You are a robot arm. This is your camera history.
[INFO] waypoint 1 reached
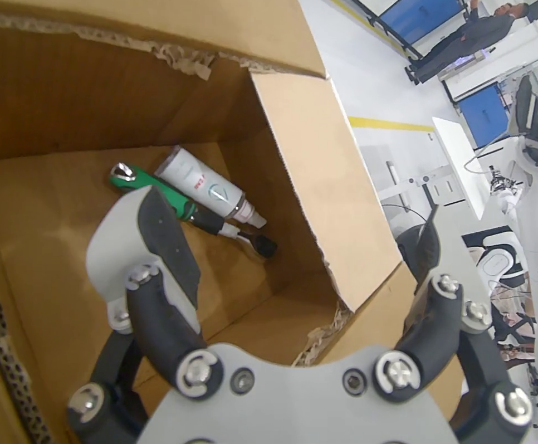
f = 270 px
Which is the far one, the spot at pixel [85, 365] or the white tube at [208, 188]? the white tube at [208, 188]
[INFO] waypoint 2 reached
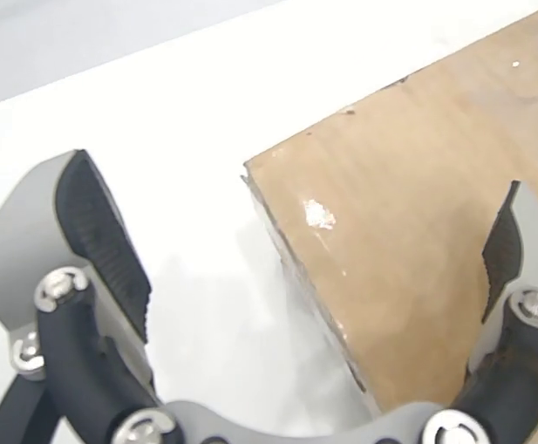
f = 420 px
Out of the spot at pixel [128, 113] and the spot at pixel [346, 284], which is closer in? the spot at pixel [346, 284]
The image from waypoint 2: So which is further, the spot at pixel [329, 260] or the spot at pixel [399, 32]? the spot at pixel [399, 32]
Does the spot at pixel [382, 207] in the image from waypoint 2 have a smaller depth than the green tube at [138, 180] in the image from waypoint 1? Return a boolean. true
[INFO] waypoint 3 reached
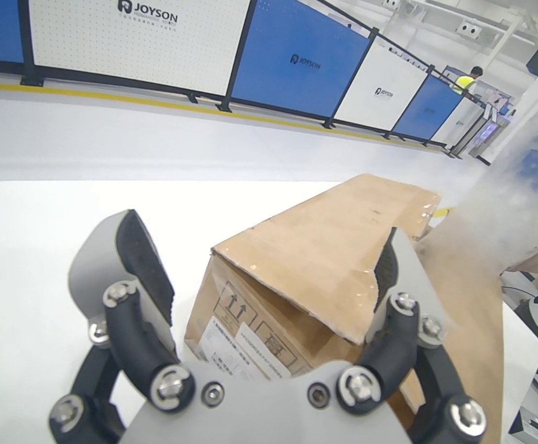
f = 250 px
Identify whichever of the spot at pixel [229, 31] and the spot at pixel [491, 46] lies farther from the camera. the spot at pixel [491, 46]
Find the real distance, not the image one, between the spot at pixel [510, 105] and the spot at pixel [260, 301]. 7.42 meters
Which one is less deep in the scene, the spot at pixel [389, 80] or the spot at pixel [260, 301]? the spot at pixel [260, 301]
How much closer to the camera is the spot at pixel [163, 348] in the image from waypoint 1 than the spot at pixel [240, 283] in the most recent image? 0.12 meters
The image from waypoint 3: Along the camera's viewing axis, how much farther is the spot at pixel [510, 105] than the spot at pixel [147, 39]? 3.11 meters
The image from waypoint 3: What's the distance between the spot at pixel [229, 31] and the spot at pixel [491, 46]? 6.38 meters
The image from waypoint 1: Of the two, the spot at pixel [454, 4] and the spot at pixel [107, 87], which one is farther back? the spot at pixel [454, 4]
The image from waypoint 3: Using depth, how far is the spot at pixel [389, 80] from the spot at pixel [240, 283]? 4.03 meters
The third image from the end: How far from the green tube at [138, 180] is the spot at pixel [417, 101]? 4.58 meters
